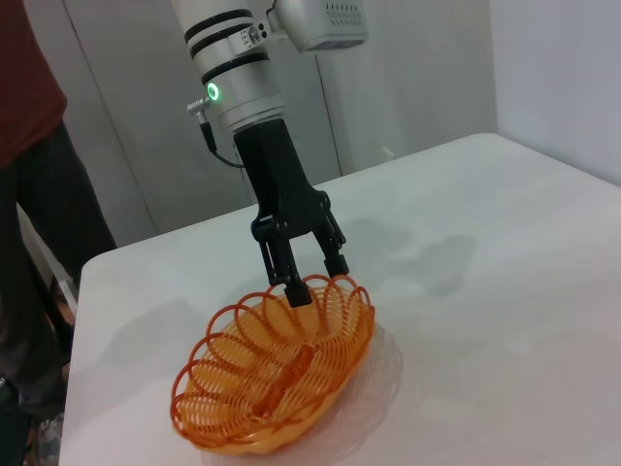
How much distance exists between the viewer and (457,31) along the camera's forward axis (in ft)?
2.994

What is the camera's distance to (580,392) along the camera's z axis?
16.52 inches

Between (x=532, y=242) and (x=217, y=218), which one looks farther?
(x=217, y=218)

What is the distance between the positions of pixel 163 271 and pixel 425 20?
0.631 metres

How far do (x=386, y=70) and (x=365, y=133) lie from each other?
288mm

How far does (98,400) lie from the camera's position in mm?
510

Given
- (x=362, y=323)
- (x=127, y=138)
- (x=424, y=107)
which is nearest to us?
(x=362, y=323)

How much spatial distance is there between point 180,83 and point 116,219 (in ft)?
1.557

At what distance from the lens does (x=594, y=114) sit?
2.184ft

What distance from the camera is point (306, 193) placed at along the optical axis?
17.37 inches

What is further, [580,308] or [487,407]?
[580,308]

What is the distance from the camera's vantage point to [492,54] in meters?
0.834

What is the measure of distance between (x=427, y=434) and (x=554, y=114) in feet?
1.591

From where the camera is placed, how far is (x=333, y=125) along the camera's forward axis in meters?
1.805

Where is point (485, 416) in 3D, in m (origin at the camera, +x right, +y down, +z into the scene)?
(0.119, 0.127, 0.417)

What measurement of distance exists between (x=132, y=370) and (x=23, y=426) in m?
1.181

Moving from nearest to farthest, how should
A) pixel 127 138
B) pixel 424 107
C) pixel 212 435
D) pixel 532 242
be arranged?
pixel 212 435
pixel 532 242
pixel 424 107
pixel 127 138

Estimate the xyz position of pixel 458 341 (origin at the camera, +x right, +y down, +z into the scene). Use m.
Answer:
(0.118, 0.088, 0.490)

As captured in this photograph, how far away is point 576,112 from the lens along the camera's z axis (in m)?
0.695

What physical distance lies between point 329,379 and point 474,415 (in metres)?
0.106

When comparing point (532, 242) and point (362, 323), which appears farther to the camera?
point (532, 242)

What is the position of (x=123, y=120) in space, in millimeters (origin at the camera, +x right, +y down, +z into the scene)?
(-547, -324, 1678)

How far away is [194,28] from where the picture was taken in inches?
16.20
